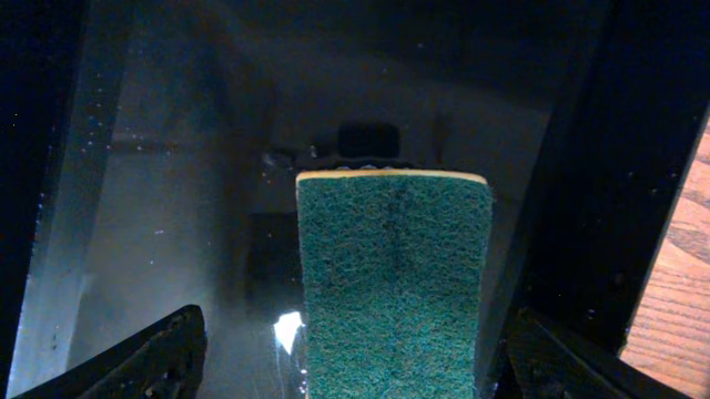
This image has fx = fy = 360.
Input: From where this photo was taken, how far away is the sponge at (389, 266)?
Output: about 96 millimetres
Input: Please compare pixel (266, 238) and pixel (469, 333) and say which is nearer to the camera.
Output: pixel (469, 333)
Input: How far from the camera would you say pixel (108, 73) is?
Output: about 120 millimetres
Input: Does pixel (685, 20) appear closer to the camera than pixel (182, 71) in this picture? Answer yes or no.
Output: yes
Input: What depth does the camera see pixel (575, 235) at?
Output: about 116 millimetres
